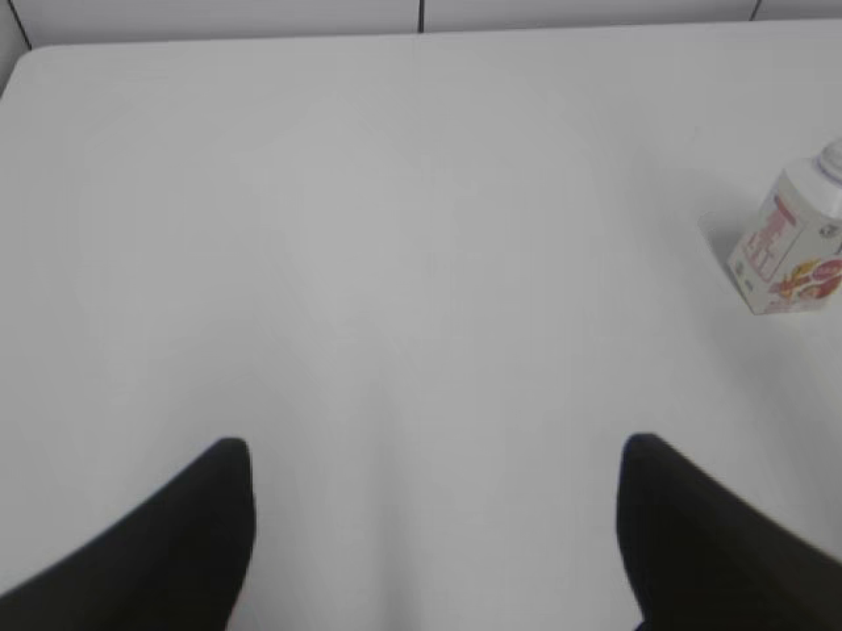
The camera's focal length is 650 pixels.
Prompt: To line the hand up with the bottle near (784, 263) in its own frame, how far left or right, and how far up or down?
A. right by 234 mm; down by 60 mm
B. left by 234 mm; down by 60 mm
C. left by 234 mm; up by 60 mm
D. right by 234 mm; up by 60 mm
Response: A. right by 234 mm; down by 60 mm

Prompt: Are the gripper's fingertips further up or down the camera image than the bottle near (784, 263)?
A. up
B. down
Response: B. down

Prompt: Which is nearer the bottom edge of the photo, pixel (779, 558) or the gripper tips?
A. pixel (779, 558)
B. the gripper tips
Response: A. pixel (779, 558)

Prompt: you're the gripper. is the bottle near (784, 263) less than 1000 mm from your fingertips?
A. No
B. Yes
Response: B. Yes

